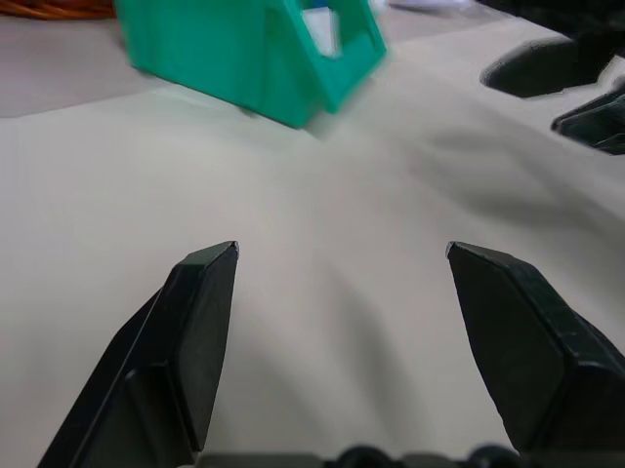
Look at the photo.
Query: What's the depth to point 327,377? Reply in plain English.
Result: The camera is 13.4 cm from point 327,377.
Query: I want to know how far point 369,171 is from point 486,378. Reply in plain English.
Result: Just about 16.9 cm.
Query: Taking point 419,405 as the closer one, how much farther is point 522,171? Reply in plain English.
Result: I'd say 13.6 cm.
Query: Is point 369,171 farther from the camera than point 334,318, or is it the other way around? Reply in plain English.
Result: It's point 369,171.
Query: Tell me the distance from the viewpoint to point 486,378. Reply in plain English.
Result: Roughly 8.2 cm from the viewpoint.
